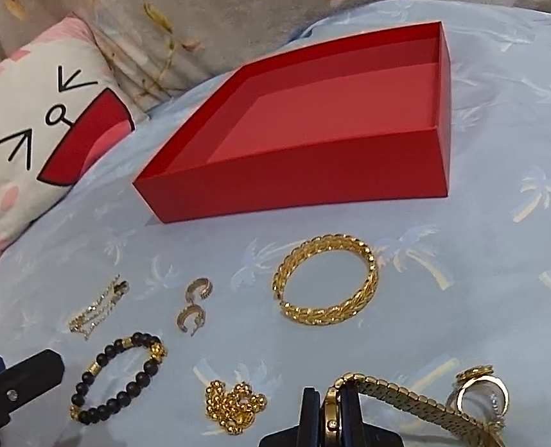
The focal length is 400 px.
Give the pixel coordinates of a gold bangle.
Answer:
[327, 279]

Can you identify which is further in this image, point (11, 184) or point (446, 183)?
point (11, 184)

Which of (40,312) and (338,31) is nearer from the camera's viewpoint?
(40,312)

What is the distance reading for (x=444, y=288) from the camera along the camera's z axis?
0.573 feet

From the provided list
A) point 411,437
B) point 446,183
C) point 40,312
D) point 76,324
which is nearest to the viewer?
point 411,437

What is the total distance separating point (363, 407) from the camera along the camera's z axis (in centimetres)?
14.1

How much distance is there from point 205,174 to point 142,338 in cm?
12.3

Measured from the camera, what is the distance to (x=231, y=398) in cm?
16.9

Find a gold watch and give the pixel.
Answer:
(419, 401)

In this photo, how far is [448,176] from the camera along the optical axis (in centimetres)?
23.8

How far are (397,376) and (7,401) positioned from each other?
0.173 metres

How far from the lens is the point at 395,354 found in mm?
157

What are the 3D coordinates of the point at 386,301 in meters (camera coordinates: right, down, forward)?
(0.053, 0.037, 0.183)

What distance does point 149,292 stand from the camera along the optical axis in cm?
26.9

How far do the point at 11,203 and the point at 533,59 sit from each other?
715mm

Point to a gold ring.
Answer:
[483, 388]

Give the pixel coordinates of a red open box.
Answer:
(303, 180)

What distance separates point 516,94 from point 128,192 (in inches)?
16.71

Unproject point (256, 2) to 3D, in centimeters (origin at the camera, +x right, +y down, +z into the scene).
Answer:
(-3.9, -33.5, 53.4)

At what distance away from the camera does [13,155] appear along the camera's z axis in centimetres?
53.3

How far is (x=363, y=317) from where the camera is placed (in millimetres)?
180
